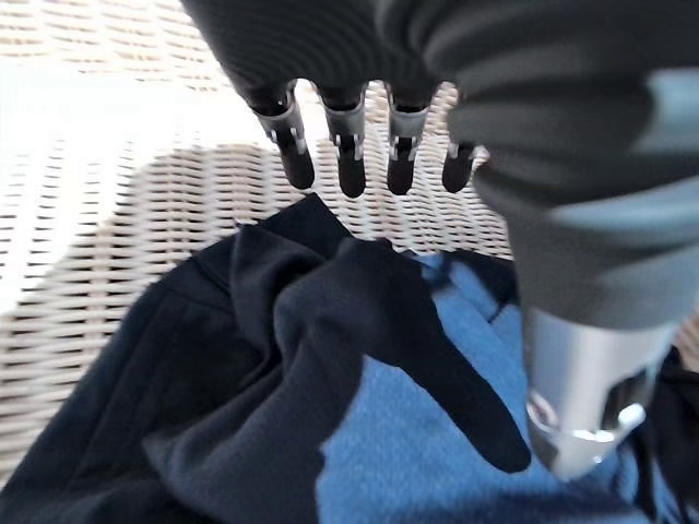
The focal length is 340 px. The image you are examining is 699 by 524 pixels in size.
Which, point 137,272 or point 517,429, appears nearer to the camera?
point 517,429

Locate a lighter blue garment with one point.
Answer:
[436,437]

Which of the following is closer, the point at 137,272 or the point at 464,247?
the point at 137,272

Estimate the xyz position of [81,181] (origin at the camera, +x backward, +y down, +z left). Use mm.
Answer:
(-195, -57, 156)

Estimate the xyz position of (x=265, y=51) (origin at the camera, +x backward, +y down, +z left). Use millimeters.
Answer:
(-73, -49, 19)

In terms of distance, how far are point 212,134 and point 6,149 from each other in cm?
11.1

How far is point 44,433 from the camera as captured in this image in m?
0.139

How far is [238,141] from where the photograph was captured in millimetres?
244

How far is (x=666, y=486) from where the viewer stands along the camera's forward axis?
0.486 ft

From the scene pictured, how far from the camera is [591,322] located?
0.062 metres

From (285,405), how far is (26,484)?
4.16 inches

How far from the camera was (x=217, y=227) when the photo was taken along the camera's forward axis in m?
0.205

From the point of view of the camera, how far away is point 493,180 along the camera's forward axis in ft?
0.197

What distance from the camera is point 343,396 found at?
12.4cm

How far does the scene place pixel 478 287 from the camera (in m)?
0.176

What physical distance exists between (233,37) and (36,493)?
0.171 metres

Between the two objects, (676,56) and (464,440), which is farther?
(464,440)
